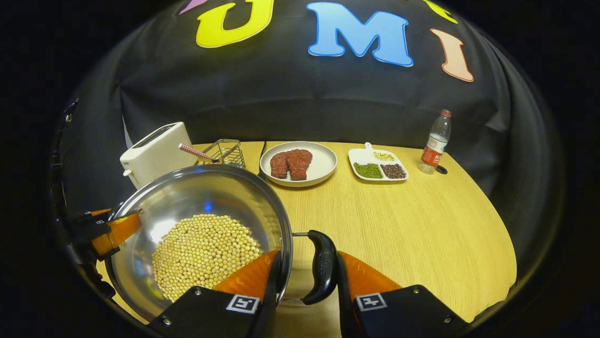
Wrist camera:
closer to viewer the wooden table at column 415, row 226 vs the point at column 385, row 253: The point at column 385, row 253
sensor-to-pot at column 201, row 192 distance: 229 mm
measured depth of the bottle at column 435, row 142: 371 mm
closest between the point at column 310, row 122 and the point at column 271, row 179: The point at column 271, row 179
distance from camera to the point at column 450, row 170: 431 mm
